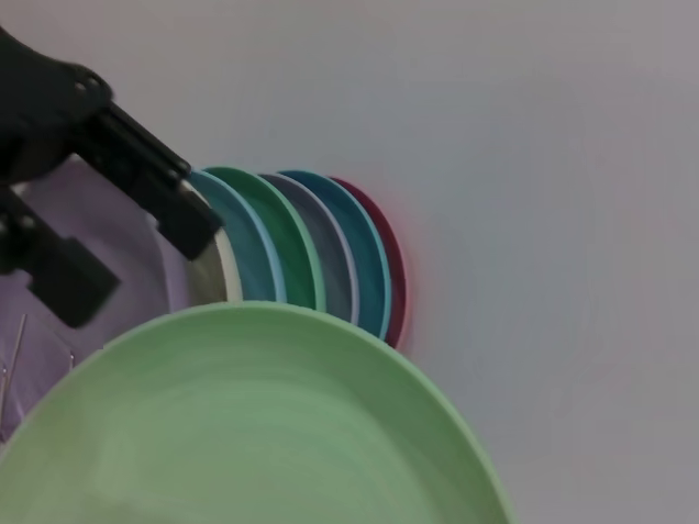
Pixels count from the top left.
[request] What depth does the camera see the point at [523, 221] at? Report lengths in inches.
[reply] 18.0 inches from the camera.
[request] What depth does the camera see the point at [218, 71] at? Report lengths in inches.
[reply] 24.0 inches from the camera.
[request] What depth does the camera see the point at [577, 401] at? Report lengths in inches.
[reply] 17.6 inches from the camera.
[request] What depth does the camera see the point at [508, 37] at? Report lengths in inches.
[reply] 17.8 inches from the camera.
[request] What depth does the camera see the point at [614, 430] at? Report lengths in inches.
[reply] 17.0 inches from the camera.
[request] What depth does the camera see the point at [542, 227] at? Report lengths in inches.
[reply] 17.8 inches from the camera.
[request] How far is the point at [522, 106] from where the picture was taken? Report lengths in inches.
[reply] 17.8 inches from the camera.
